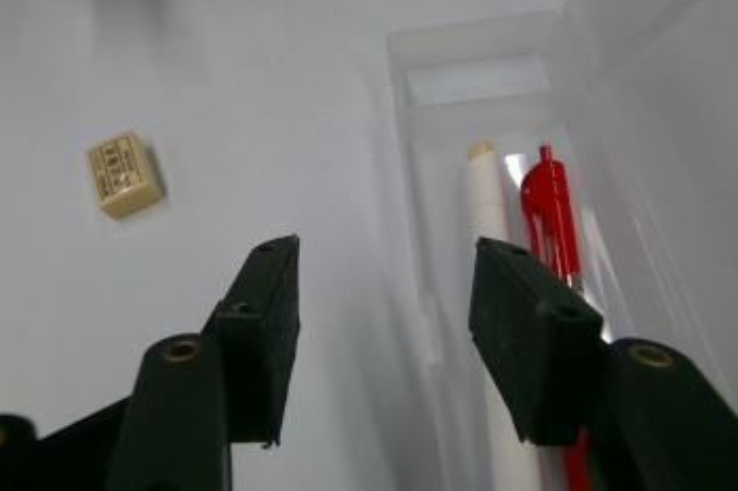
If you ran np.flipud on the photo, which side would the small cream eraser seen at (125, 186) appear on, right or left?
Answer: Left.
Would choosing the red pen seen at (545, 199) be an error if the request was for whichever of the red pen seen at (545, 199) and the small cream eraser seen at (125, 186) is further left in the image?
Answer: Yes.
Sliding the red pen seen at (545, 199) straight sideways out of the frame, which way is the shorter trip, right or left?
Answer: Right.
